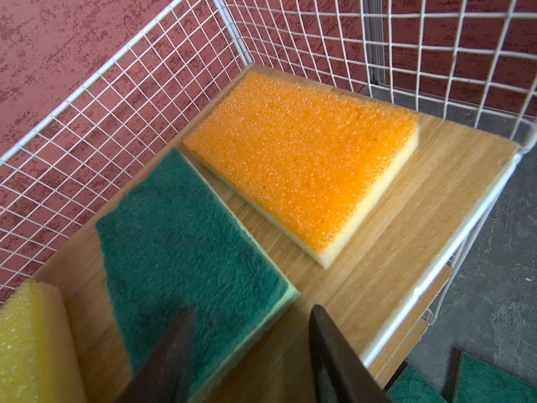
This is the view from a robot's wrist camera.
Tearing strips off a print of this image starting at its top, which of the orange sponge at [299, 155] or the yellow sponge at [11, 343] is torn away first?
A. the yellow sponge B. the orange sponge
B. the orange sponge

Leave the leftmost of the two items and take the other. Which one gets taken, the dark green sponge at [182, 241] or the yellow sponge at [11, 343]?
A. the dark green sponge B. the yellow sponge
A. the dark green sponge

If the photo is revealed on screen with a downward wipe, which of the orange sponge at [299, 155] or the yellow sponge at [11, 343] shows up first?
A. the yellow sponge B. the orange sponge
B. the orange sponge

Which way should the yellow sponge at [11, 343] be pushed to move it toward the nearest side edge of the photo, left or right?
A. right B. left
B. left

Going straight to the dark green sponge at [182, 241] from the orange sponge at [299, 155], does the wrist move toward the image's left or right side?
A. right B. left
B. left

